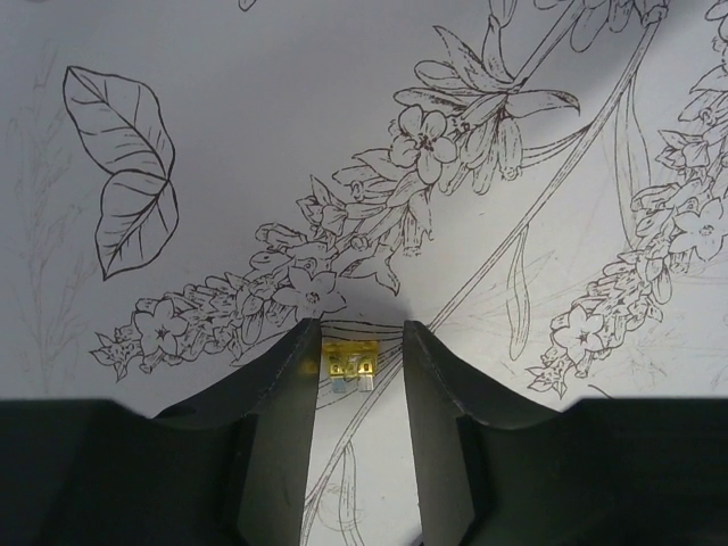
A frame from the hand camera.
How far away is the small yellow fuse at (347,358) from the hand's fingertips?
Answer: Approximately 1.2 cm
